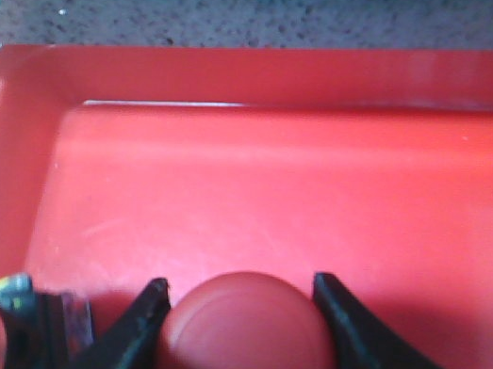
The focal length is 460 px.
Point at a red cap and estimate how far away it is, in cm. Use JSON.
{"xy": [245, 354], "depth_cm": 8.5}
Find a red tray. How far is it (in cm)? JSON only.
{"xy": [108, 168], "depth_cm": 19.6}
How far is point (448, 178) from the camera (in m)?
0.181
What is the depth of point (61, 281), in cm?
17.9
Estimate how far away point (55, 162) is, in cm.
19.8
